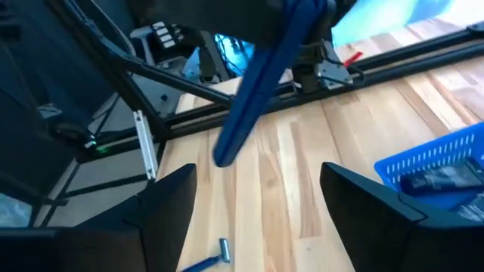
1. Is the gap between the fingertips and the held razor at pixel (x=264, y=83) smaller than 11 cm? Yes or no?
yes
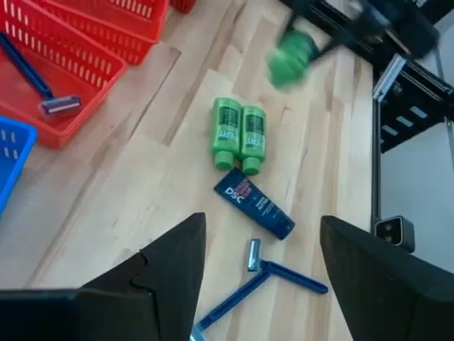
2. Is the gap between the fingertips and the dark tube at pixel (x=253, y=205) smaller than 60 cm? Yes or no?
yes
